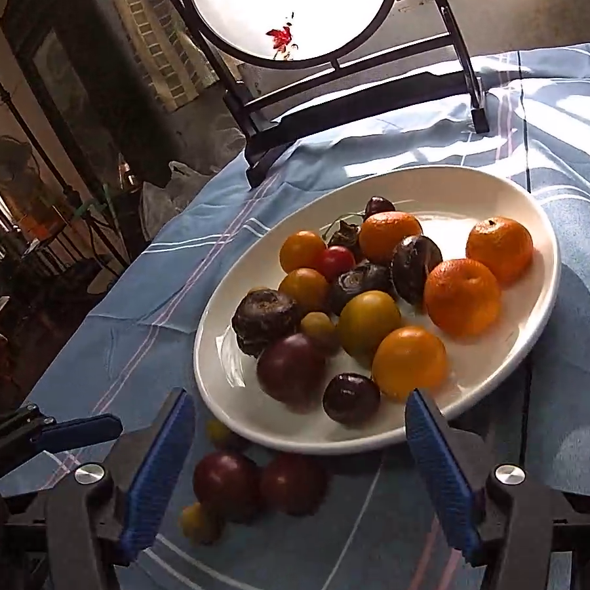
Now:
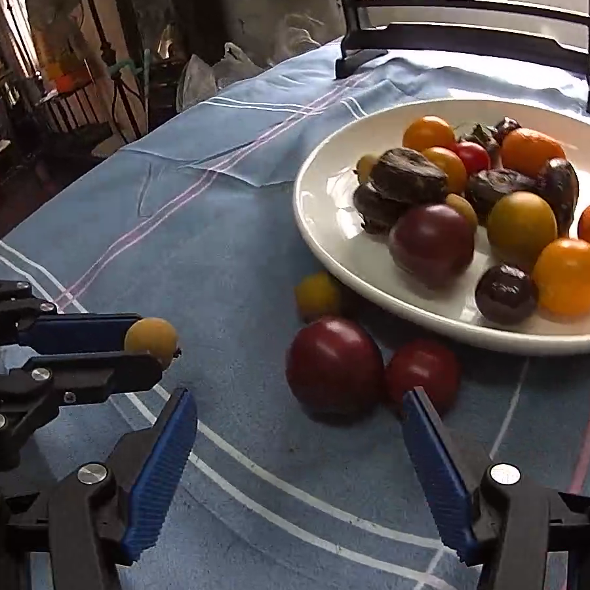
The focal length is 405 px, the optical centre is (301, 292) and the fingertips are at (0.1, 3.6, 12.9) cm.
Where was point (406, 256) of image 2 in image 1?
[267, 389]
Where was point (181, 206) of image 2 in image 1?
[137, 363]
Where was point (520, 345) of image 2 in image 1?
[360, 446]
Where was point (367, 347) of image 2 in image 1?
[243, 471]
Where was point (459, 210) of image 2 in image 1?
[311, 330]
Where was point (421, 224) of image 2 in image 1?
[275, 359]
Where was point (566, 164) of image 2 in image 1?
[415, 240]
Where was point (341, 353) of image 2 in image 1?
[224, 479]
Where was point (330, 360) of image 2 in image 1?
[218, 485]
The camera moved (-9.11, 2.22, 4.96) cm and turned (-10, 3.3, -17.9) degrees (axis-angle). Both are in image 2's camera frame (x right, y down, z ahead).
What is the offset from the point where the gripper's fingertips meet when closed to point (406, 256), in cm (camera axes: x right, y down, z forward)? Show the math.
Match in image 1: (267, 389)
Lens distortion: small
Without the rotation = (267, 389) rotated by (10, -3.3, 17.9) degrees = (228, 300)
Parallax in x = 228 - 406 = -178 px
Pixels from centre = 228 - 301 = -73 px
Depth = (focal length * move right - pixels from centre * move ahead) / parallax = (405 * (-9.11) - (-73) * 4.96) / (-178) = (-3689.55 - (-362.08)) / (-178) = -3327.47 / (-178) = 18.7 cm
Right of the camera ~ 5.0 cm
Down from the camera ~ -1.7 cm
Offset = (right, down, depth) - fingertips = (5.0, -1.7, 18.7) - (0.1, 3.6, 12.9) = (4.9, -5.3, 5.8) cm
Would closing now pinch that exact spot? no
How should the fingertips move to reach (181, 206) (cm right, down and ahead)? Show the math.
Match in image 1: (137, 363)
Lens distortion: too large to triangulate
Depth by eye ~ 32.2 cm
Right of the camera ~ -10.0 cm
Down from the camera ~ -7.2 cm
Offset = (right, down, depth) - fingertips = (-10.0, -7.2, 32.2) - (0.1, 3.6, 12.9) = (-10.1, -10.8, 19.3) cm
Would closing now pinch that exact spot? no
